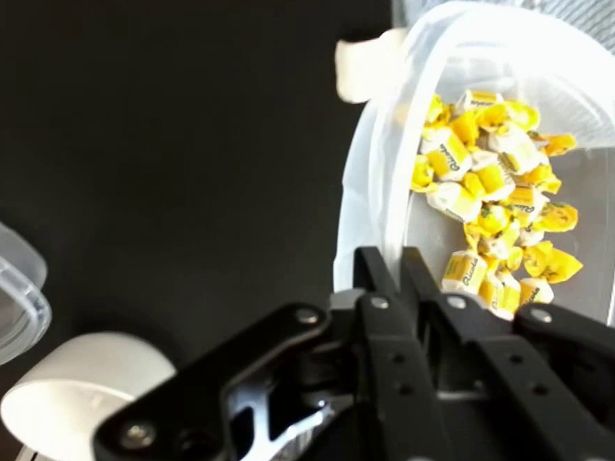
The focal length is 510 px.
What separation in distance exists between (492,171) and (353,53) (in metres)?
0.130

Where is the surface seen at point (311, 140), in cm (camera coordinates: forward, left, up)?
(34.1, -0.3, 6.0)

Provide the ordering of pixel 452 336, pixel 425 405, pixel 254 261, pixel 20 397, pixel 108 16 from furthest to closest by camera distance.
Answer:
1. pixel 20 397
2. pixel 254 261
3. pixel 108 16
4. pixel 452 336
5. pixel 425 405

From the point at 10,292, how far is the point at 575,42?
1.310ft

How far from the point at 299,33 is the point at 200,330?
0.299 metres

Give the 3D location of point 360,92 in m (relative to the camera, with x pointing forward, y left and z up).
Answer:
(0.315, -0.032, 0.084)

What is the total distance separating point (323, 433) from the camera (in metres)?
0.090

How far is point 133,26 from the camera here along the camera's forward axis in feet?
0.992

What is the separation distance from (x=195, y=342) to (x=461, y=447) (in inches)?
17.50

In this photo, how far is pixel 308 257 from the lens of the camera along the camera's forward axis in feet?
1.340

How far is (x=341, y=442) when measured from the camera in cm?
8.5

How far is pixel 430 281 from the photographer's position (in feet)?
0.470

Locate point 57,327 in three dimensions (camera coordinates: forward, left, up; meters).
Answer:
(0.507, 0.249, -0.097)

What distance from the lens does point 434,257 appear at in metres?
0.220

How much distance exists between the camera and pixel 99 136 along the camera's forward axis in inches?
14.06

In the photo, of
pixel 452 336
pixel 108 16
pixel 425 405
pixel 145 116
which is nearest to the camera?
pixel 425 405

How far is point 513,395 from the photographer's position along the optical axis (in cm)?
8.8

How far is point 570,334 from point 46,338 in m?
0.531

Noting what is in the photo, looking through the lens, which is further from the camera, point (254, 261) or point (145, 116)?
point (254, 261)

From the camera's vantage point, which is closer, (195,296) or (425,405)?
(425,405)

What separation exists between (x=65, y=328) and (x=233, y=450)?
1.566ft

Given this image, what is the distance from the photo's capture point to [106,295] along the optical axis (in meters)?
0.468

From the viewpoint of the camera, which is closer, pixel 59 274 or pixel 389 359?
pixel 389 359
